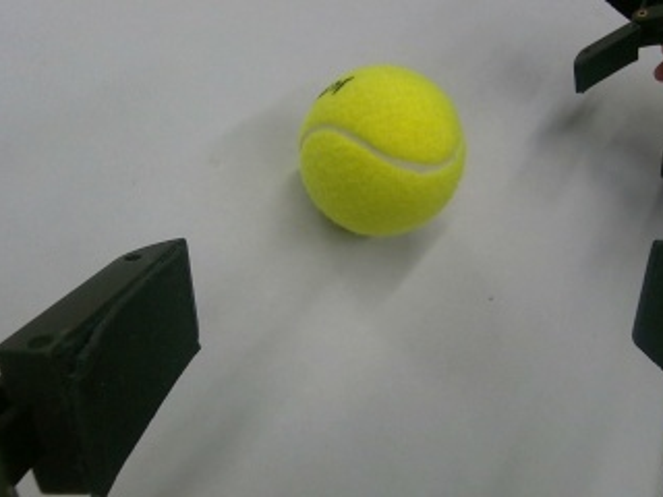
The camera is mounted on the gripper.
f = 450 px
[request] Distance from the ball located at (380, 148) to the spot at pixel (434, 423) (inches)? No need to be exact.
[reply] Around 4 inches, point to point.
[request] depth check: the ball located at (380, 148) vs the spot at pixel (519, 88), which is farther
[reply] The more distant is the spot at pixel (519, 88).
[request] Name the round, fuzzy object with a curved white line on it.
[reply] A tennis ball.
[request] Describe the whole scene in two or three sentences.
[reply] A bright yellow tennis ball rests on a plain, pale surface, casting soft shadows. Dark gripper jaws show at the left and right edges of the view. Part of another dark, mechanical-looking object appears in the upper right corner.
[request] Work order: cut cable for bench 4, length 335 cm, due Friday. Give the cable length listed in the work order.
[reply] The cable length listed is 335 cm.
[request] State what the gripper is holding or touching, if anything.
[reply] Nothing; the jaws are empty.
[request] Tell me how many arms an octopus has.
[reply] An octopus has eight arms.
